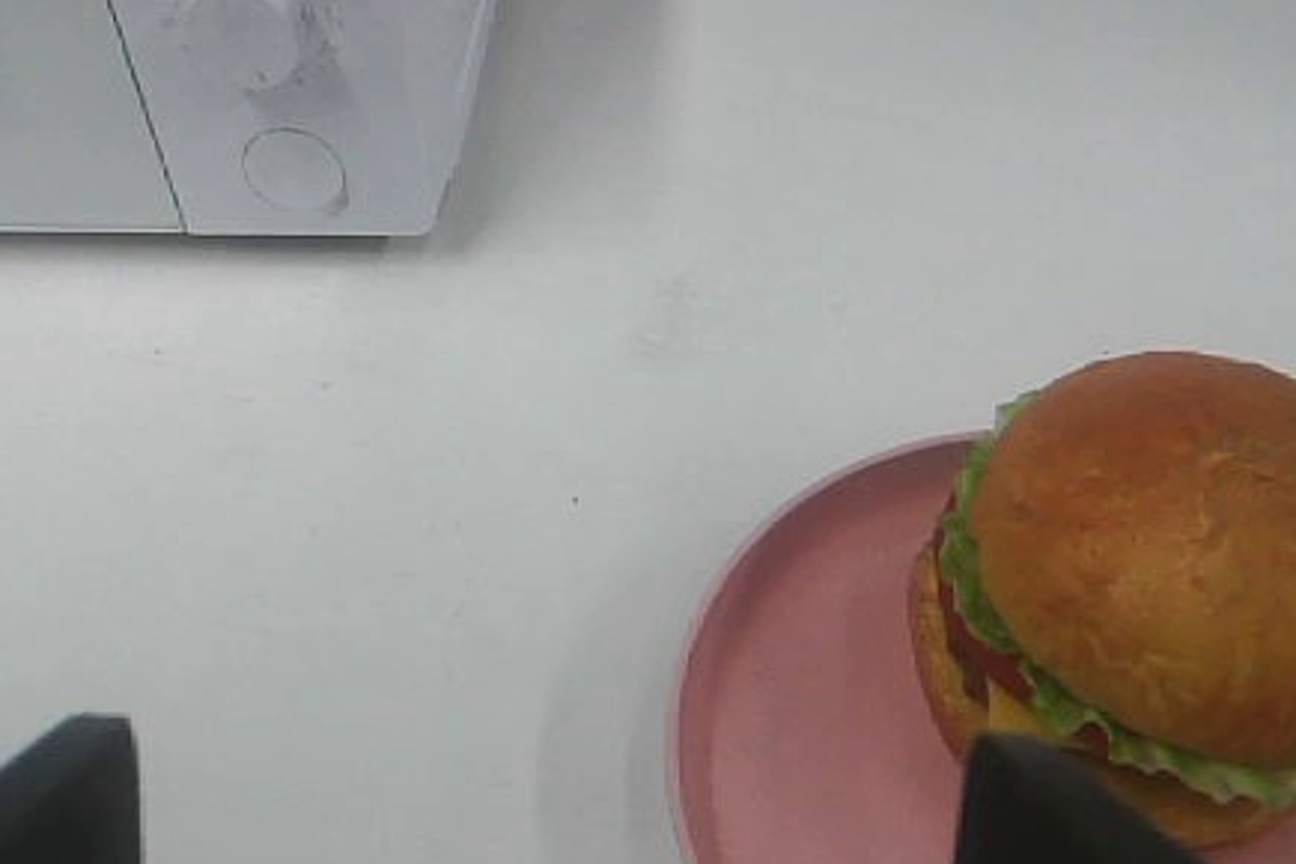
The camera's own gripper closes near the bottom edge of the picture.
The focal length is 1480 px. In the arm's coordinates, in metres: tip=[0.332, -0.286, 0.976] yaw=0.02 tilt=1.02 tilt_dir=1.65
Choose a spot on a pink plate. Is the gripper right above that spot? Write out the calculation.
Pink plate: at (802, 799)
Spot straight below the gripper: below the picture
Offset right in the picture: about 0.042 m
Offset up in the picture: about 0.111 m
Picture right, in the arm's axes = (cos(yaw), sin(yaw)) = (cos(0.02), sin(0.02)) = (1.000, 0.020)
Picture up, in the arm's axes = (-sin(yaw), cos(yaw)) = (-0.020, 1.000)
Move = offset right * picture right + offset up * picture up = 0.042 * (1.000, 0.020) + 0.111 * (-0.020, 1.000) = (0.040, 0.112) m
New position = tip + move = (0.332, -0.286) + (0.040, 0.112) = (0.372, -0.174) m
Distance to move = sqrt(0.040^2 + 0.112^2) = 0.119 m
Lined up (within 0.02 m)? 0.119 >= 0.02, so no
